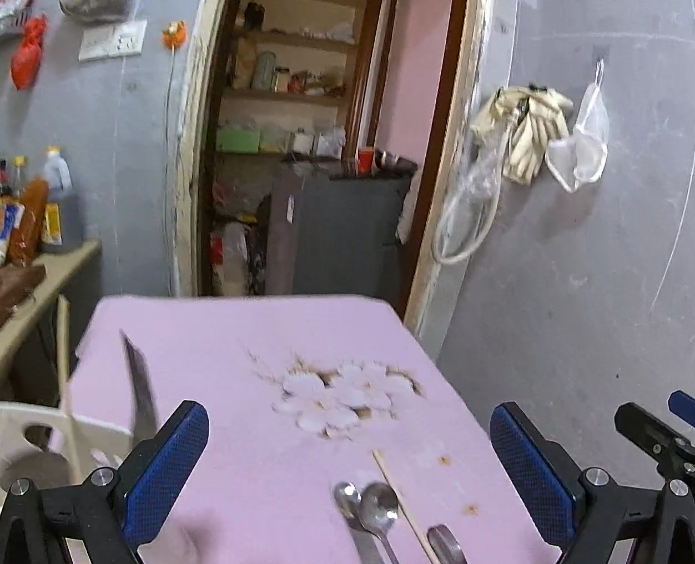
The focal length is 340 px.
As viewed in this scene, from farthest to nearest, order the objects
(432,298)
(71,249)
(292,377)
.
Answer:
1. (432,298)
2. (71,249)
3. (292,377)

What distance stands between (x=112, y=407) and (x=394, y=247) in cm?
122.9

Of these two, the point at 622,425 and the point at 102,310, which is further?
the point at 102,310

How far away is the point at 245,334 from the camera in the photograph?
453 mm

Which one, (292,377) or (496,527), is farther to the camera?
(292,377)

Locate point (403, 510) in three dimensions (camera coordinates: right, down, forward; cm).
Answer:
(4.9, 19.6, 24.4)

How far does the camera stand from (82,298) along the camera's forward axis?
71.3cm

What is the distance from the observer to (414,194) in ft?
4.17

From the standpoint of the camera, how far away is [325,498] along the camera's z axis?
250 mm

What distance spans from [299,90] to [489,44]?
4.435ft

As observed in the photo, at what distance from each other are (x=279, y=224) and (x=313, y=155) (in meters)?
0.67

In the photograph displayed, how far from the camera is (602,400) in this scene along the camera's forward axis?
1.787ft

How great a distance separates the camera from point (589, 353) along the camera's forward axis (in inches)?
23.43

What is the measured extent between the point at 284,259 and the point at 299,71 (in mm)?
1275

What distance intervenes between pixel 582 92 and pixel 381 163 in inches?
34.67

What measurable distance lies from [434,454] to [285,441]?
151mm

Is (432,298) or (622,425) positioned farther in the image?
(432,298)

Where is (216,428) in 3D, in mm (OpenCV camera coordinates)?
(-131, 144, 299)

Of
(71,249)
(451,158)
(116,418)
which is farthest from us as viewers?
(451,158)

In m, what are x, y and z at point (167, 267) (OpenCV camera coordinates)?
(-0.455, -0.043, 0.785)

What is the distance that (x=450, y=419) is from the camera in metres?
0.36

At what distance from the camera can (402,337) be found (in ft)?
1.67

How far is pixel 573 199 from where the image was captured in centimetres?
64.4
